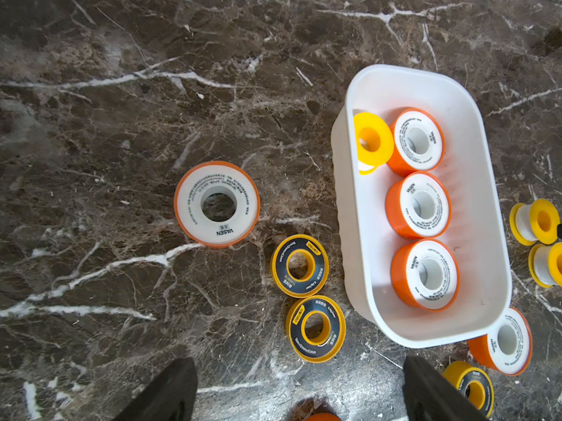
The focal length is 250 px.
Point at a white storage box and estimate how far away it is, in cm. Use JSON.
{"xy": [387, 90], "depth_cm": 27.5}
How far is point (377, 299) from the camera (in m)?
0.274
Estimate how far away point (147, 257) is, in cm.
22.1
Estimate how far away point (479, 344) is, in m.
0.289
